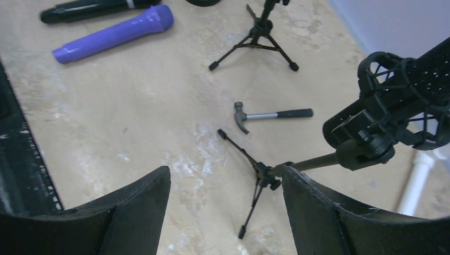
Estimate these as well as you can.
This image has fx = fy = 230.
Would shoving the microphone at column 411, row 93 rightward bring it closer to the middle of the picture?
no
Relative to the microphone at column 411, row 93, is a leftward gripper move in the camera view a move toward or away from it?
away from
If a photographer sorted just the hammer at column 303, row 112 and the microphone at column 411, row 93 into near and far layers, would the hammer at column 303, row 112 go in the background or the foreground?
the background
